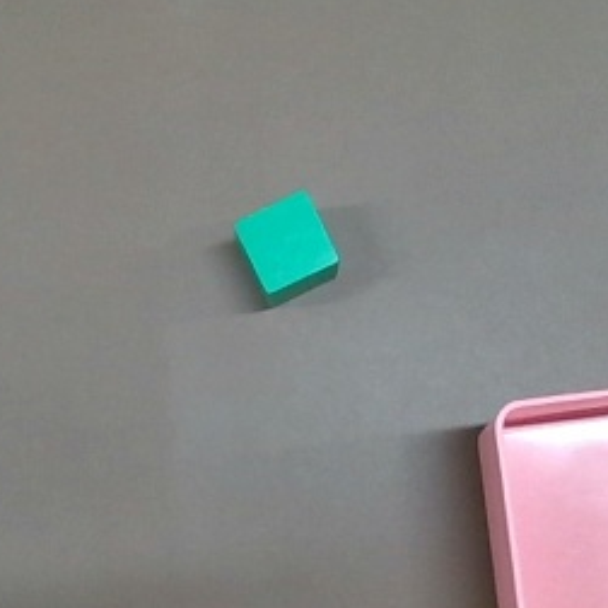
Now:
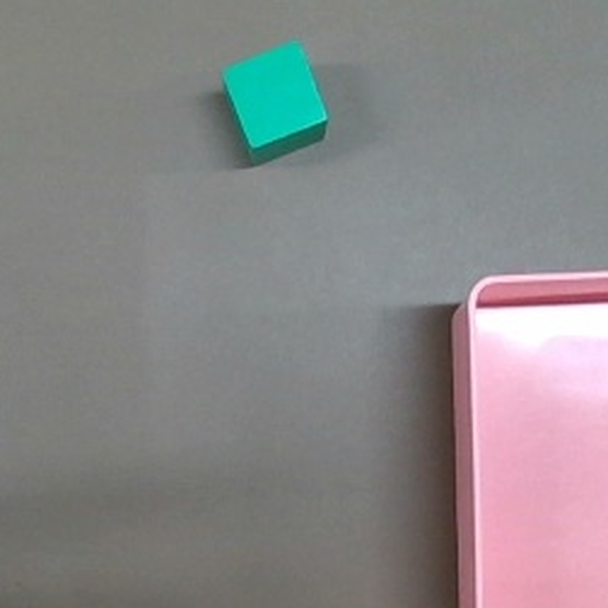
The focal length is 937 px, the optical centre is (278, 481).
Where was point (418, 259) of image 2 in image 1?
[439, 384]
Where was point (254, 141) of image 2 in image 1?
[269, 286]
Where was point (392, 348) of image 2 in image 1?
[421, 474]
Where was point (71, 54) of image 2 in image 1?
[88, 217]
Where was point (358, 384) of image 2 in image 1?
[390, 512]
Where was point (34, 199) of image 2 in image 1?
[60, 356]
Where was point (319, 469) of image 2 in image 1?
[358, 600]
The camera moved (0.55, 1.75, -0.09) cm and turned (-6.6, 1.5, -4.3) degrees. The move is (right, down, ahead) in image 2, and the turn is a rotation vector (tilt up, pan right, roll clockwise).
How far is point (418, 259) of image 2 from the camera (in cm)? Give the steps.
In image 1: (439, 384)
Lens distortion: small
With the camera's turn undone = (439, 384) rotated by (6.6, -1.5, 4.3) degrees = (428, 286)
Shift in y = 286 - 259 = 27 px
Pixels from centre = 286 - 481 = -195 px
Depth = (focal length × move down - pixels from centre × move ahead) / shift = (937 × 1.75 - (-195) × (-0.09)) / 27 = (1639.75 - 17.55) / 27 = 1622.2 / 27 = 60.1 cm
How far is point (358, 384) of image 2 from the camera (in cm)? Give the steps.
In image 1: (390, 512)
Lens distortion: small
With the camera's turn undone = (390, 512) rotated by (6.6, -1.5, 4.3) degrees = (367, 411)
Shift in y = 411 - 384 = 27 px
Pixels from centre = 411 - 481 = -70 px
Depth = (focal length × move down - pixels from centre × move ahead) / shift = (937 × 1.75 - (-70) × (-0.09)) / 27 = (1639.75 - 6.3) / 27 = 1633.45 / 27 = 60.5 cm
